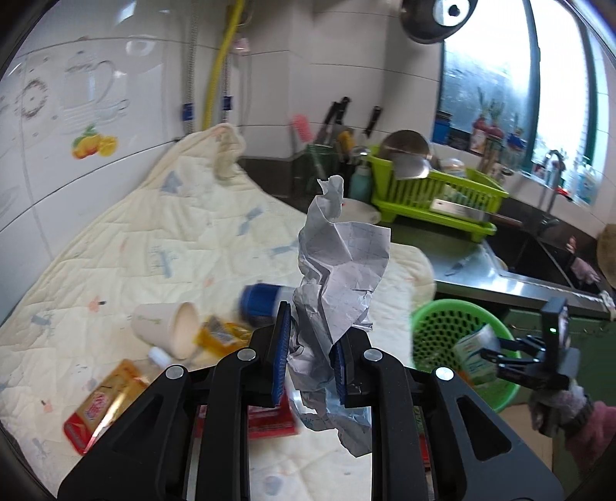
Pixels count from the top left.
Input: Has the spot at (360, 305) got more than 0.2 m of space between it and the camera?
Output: No
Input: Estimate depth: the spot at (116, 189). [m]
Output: 0.319 m
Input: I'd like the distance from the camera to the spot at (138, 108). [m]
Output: 0.304 m
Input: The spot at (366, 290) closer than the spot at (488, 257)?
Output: Yes
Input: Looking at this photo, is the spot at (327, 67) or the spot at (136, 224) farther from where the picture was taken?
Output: The spot at (327, 67)
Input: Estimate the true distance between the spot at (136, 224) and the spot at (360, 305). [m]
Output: 0.409 m
